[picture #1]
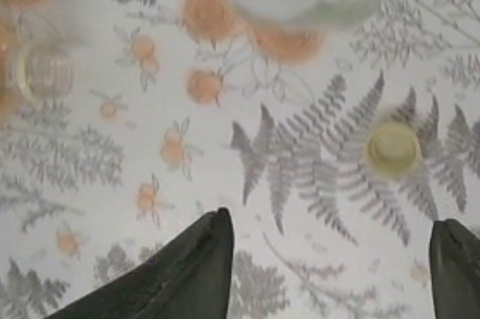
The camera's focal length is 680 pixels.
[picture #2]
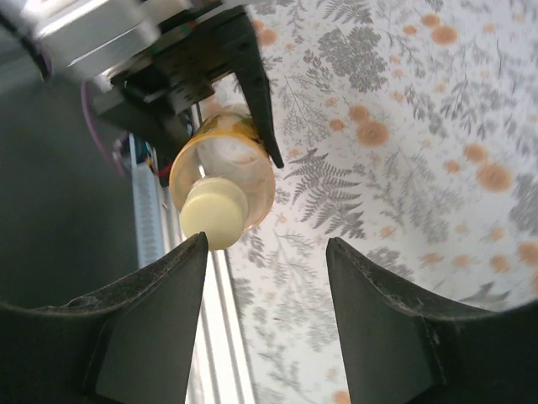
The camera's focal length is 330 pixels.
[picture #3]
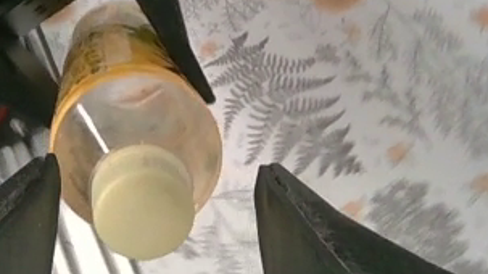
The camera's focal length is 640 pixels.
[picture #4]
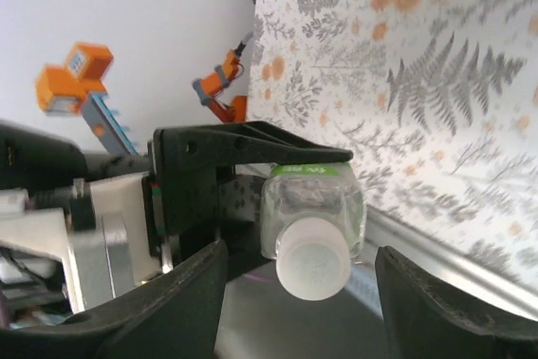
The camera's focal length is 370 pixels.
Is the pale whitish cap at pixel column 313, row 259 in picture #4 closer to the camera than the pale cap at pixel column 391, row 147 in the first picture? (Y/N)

Y

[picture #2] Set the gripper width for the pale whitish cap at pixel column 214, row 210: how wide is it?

Approx. 1.1 in

